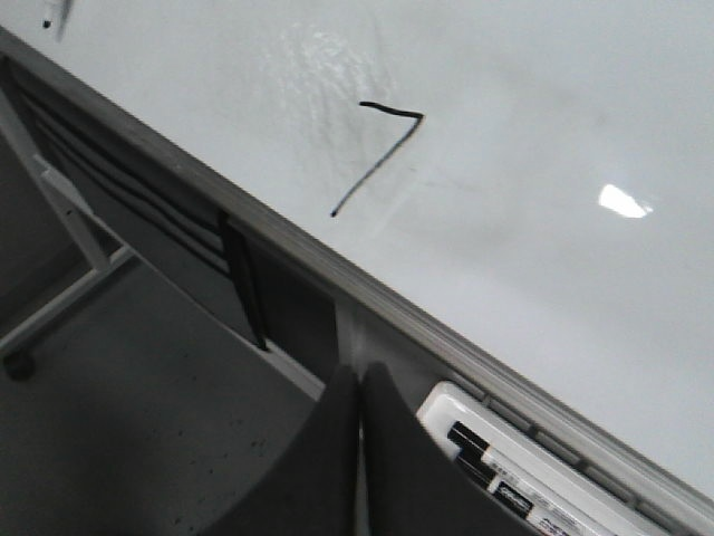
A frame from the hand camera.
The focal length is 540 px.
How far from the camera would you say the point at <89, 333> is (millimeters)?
1291 mm
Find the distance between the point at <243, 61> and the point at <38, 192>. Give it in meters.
0.93 m
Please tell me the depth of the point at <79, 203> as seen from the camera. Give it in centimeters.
92 cm
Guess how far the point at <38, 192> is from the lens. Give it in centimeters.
110 cm
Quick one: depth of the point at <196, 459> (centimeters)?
111 cm
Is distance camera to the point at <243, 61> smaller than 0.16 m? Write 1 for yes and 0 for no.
0
